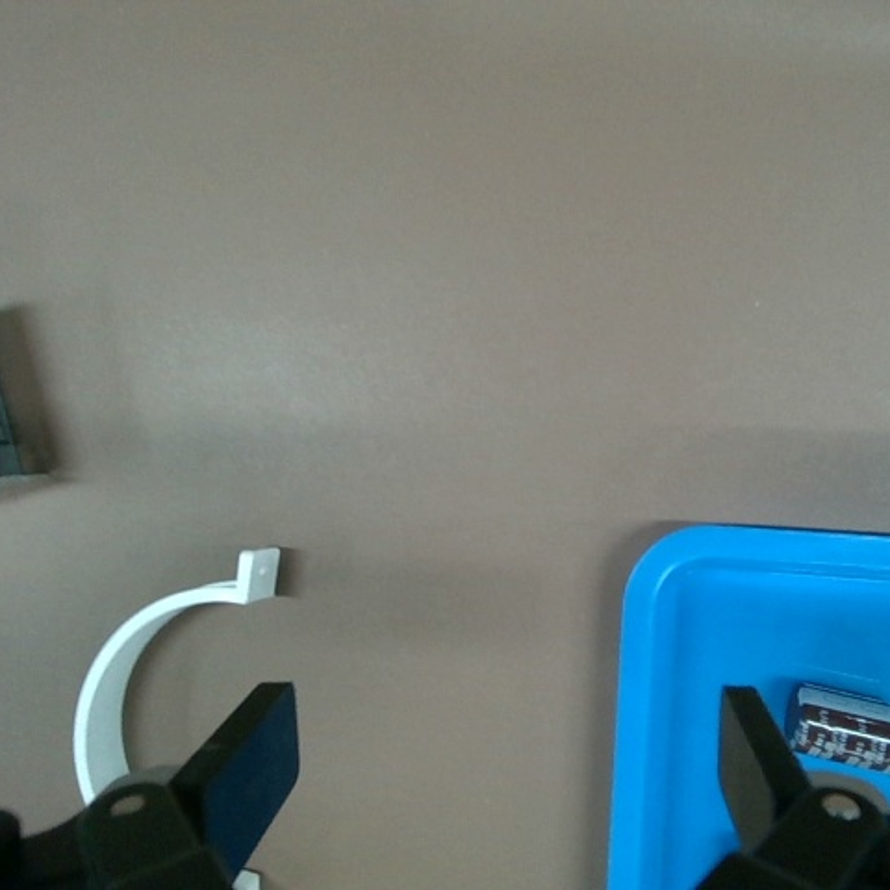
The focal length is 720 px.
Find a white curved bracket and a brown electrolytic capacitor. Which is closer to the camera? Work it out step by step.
White curved bracket: pixel (99, 751), depth ≈ 36.3 cm
Brown electrolytic capacitor: pixel (857, 731), depth ≈ 30.3 cm
Comparison: 30.3 < 36.3
Closer: brown electrolytic capacitor
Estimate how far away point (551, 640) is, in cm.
34.9
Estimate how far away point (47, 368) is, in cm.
37.7
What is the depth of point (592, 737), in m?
0.35
